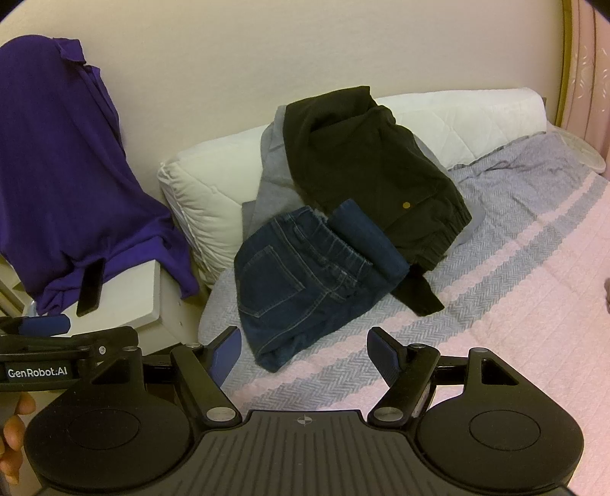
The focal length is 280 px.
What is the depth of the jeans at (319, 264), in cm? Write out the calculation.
Physical size ≈ 32.2 cm
Edges: (240, 317), (377, 226)
Size in pixels = √((377 - 240)² + (317 - 226)²) = 164 px
Depth = focal length · physical size / size in pixels = 280 · 32.2 / 164 = 55.0 cm
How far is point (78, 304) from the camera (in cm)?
51.5
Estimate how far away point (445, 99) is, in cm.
69.5
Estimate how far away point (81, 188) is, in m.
0.534
